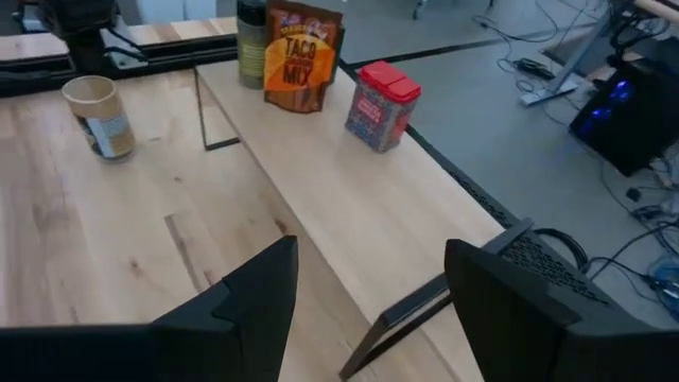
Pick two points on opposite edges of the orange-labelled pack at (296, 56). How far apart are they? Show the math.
True size ≈ 7.7 cm
Endpoints: (265, 52), (332, 62)
Size in pixels = √((332 − 265)² + (62 − 52)²) = 68 px
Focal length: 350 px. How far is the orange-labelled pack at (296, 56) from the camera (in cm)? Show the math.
Depth = focal length × true size / size in pixels = 350 × 7.7 / 68 = 39.6 cm
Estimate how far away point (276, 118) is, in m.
0.42
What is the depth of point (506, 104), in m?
2.32
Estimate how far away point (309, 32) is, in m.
0.37
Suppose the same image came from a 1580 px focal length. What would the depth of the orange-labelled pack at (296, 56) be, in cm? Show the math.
Depth = focal length × true size / size in pixels = 1580 × 7.7 / 68 = 178.9 cm
